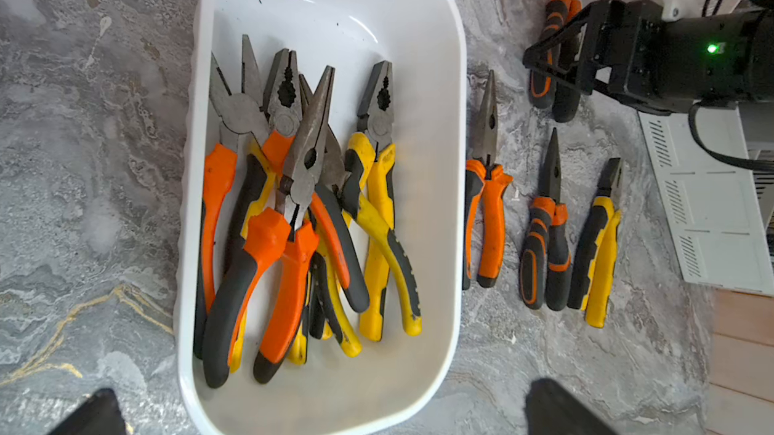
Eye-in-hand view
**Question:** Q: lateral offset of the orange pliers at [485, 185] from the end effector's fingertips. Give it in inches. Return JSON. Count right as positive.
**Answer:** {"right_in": 5.1}

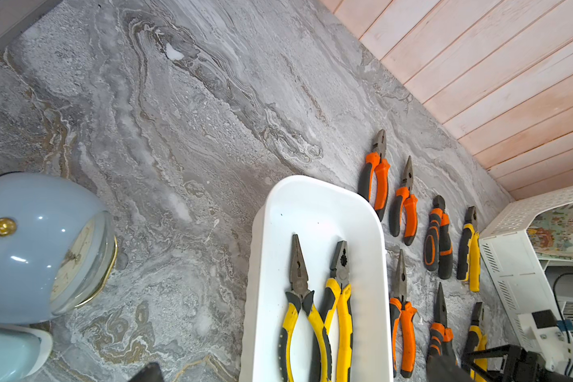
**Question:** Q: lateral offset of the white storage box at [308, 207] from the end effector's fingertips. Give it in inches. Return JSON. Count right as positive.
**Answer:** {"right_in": 0.6}

